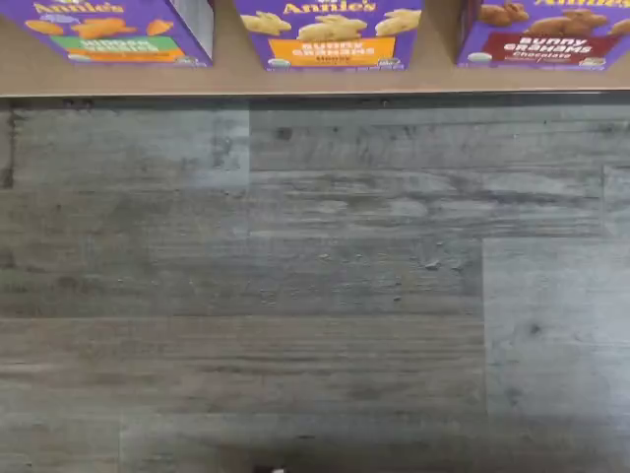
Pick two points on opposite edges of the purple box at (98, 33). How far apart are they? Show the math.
Real span ≈ 15.3 cm
Edge pixels: (31, 33), (212, 33)
Span in pixels = 212 - 31 = 181 px
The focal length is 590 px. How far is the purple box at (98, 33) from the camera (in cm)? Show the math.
Depth = focal length × real span / span in pixels = 590 × 15.3 / 181 = 49.9 cm
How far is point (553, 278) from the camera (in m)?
0.618
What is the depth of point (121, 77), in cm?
58.5
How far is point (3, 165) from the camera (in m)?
0.661
